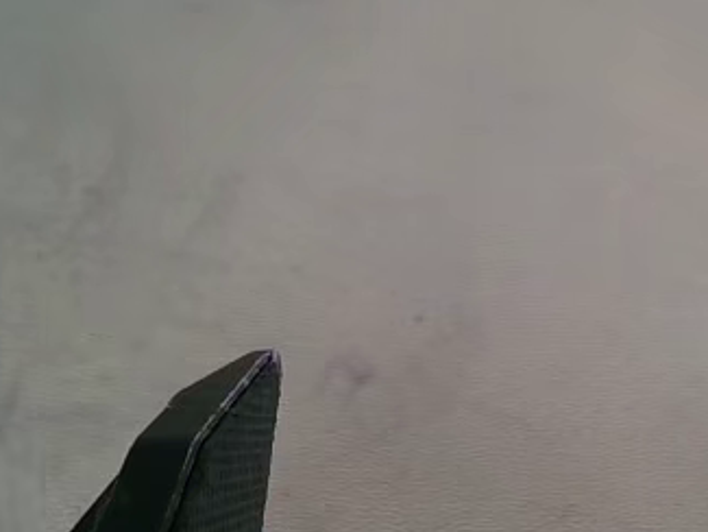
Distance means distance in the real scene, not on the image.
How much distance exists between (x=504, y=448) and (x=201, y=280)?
0.209ft

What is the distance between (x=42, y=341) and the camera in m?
0.157

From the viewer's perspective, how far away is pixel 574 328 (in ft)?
0.552

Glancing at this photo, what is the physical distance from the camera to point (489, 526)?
0.469 feet

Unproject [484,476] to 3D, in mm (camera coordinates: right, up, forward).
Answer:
(23, -36, 148)

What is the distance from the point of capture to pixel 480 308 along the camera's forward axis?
168 millimetres

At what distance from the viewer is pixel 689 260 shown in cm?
18.3

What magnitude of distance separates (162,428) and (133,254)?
87mm

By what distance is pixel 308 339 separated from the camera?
0.160 metres

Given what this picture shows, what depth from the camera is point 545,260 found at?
17.7cm

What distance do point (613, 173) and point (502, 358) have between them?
0.061 meters

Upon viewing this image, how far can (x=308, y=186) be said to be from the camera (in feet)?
0.586

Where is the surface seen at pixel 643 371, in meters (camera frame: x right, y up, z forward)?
(0.057, -0.021, 0.164)

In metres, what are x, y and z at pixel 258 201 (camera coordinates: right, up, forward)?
(-0.019, 0.013, 0.175)

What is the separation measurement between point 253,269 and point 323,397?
0.097 ft

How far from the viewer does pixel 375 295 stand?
166 mm

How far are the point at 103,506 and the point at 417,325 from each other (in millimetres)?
93

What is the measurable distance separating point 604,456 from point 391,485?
0.040 m
